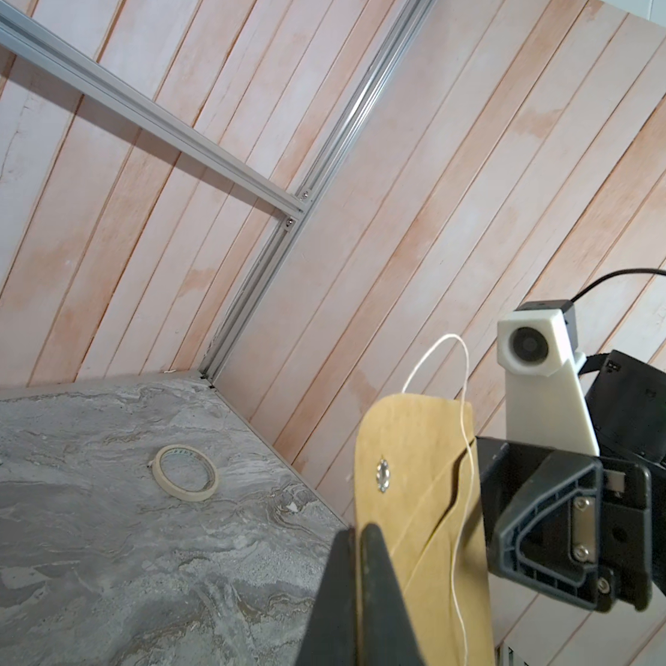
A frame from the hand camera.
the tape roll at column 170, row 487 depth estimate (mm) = 519
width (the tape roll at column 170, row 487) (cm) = 9
